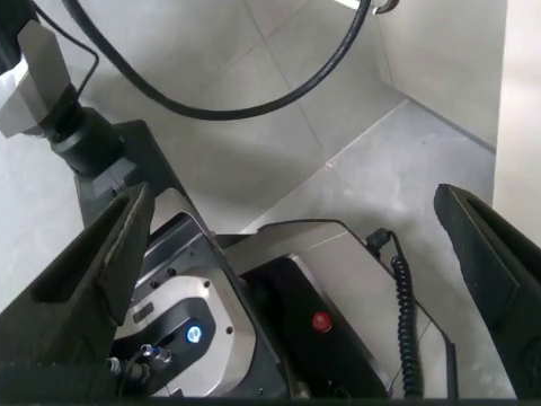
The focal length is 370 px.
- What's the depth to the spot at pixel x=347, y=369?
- About 71.4 centimetres
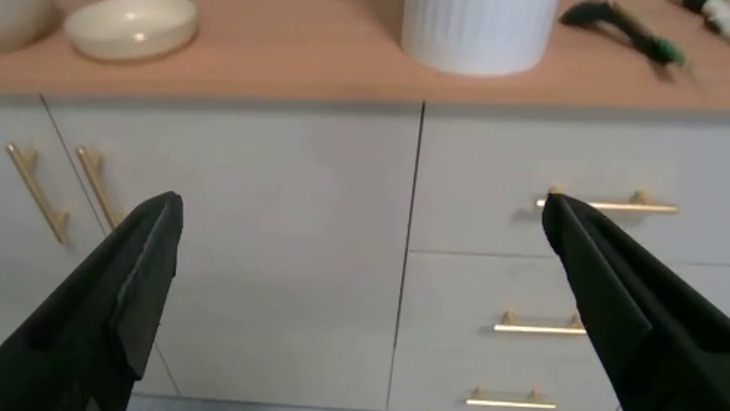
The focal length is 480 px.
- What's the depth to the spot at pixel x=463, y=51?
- About 42.3 centimetres
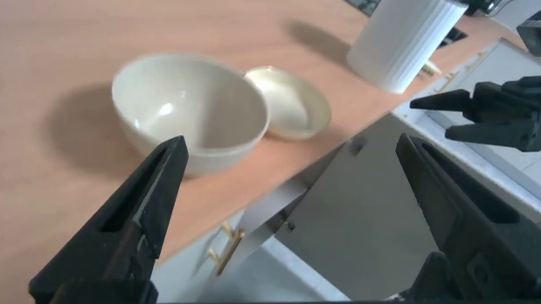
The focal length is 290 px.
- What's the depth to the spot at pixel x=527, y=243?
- About 6.9 centimetres
